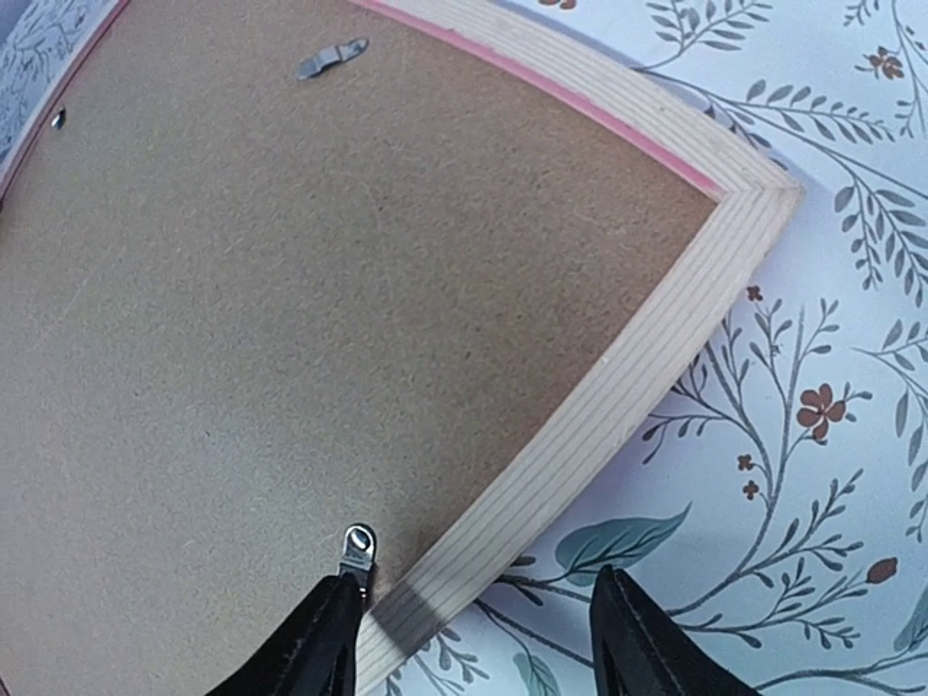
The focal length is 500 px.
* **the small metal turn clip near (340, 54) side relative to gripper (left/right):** left
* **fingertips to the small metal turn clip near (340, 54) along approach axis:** 10.2cm
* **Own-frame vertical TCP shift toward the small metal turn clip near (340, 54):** up
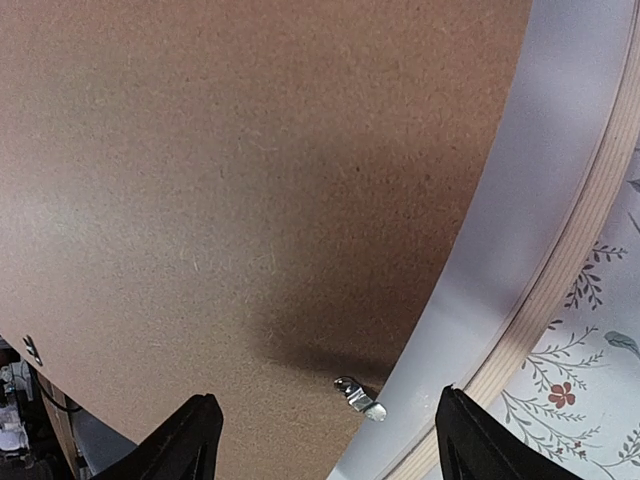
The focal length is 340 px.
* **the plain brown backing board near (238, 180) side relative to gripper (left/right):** left
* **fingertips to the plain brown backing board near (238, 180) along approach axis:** 3.6cm
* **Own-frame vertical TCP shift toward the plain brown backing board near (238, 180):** up
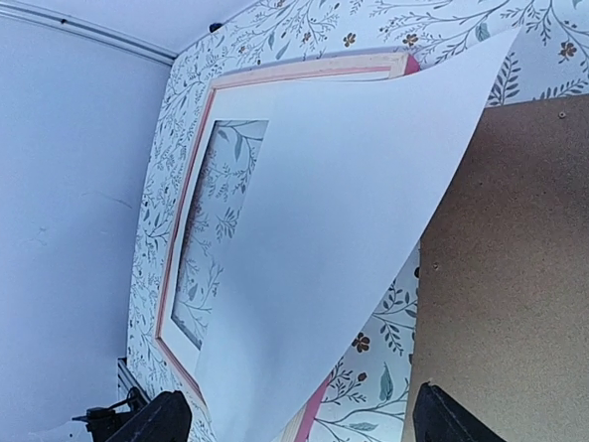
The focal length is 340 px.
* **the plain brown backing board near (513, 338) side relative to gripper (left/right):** right
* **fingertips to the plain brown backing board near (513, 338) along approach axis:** 7.2cm
